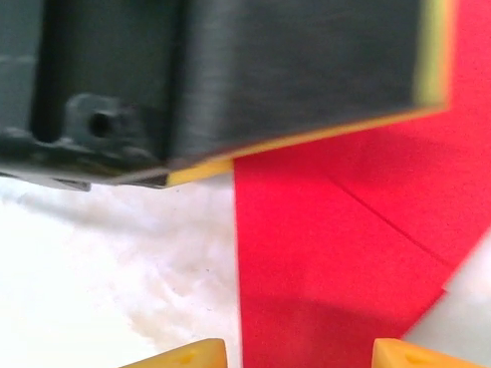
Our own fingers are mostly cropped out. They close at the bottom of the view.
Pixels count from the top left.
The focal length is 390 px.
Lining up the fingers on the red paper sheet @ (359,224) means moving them 0.9 inches to the right and 0.2 inches up.
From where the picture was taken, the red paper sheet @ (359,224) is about 5.7 inches away.
